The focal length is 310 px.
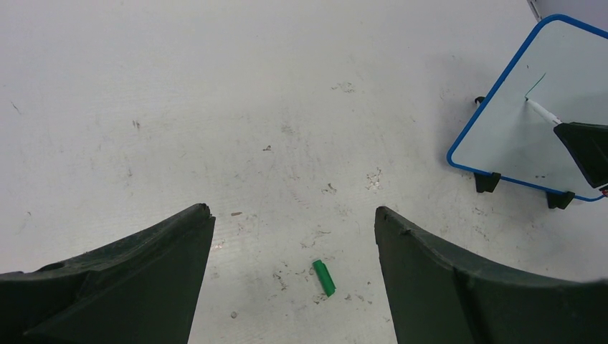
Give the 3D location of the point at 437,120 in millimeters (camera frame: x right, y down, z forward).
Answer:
(216, -88, 495)

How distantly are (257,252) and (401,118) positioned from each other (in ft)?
0.966

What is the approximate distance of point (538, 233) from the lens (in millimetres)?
492

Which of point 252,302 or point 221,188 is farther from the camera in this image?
point 221,188

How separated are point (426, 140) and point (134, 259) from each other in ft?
1.532

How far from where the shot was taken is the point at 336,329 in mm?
360

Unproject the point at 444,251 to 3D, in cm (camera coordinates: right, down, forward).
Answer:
(4.1, 2.2, 8.8)

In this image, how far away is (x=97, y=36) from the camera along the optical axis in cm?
37.4

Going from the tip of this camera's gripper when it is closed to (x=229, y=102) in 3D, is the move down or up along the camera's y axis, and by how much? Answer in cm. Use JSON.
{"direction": "up", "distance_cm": 11.2}

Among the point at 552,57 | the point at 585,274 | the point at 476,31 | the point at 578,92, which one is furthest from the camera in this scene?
the point at 476,31

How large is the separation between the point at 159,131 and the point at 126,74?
0.084 metres

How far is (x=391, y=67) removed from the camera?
499 mm

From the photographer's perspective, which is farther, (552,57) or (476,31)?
(476,31)

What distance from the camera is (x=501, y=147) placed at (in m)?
0.435

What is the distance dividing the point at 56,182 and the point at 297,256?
0.888ft

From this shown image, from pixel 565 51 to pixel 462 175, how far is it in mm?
197

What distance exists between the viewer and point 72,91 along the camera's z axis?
1.141 ft

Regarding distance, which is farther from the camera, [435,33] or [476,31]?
[476,31]

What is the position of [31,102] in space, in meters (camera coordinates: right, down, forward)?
(-0.295, -0.080, 0.333)

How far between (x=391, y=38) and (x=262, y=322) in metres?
0.471

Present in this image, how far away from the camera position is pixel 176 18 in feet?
1.351

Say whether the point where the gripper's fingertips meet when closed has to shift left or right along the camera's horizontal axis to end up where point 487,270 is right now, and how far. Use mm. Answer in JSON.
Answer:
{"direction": "right", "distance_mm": 49}

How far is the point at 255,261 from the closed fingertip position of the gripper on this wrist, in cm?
22.6

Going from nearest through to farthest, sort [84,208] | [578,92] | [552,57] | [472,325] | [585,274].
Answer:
[472,325] → [84,208] → [552,57] → [578,92] → [585,274]

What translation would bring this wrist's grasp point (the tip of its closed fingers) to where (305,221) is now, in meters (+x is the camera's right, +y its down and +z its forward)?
(0.010, 0.040, 0.236)

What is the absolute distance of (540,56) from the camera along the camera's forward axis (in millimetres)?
359

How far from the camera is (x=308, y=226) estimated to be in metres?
0.385
